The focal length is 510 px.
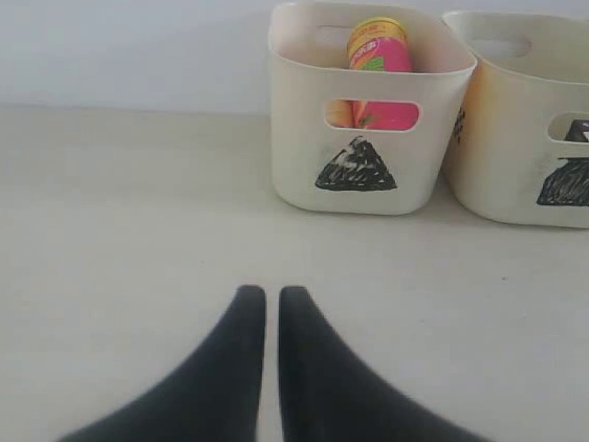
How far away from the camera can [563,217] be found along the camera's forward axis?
1.556 ft

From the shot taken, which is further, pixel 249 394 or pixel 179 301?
pixel 179 301

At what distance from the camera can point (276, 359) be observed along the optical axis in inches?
4.13

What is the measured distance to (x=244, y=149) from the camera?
59.3 cm

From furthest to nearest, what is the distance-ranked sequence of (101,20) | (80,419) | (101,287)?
(101,20), (101,287), (80,419)

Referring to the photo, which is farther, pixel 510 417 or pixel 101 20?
pixel 101 20

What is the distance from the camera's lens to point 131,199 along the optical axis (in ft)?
1.612

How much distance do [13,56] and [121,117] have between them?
0.488 feet

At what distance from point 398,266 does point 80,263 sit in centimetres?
25.8

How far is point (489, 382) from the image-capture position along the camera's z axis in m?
0.341

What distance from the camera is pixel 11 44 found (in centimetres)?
61.8

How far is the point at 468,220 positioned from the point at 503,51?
0.249 m

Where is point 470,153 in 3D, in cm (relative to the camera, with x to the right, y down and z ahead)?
(16.0, -6.2, 47.6)

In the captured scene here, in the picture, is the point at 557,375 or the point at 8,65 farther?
the point at 8,65

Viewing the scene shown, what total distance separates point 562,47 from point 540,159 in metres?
0.225

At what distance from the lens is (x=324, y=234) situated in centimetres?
46.5

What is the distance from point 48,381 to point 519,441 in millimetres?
281

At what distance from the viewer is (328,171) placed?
453 mm

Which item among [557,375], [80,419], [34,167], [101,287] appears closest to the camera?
[80,419]

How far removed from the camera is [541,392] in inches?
13.34

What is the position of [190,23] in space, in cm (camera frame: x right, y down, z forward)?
(-12.4, -23.6, 60.7)

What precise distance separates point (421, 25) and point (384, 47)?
0.208 feet

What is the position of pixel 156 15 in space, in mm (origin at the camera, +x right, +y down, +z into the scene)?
(-163, -244, 601)
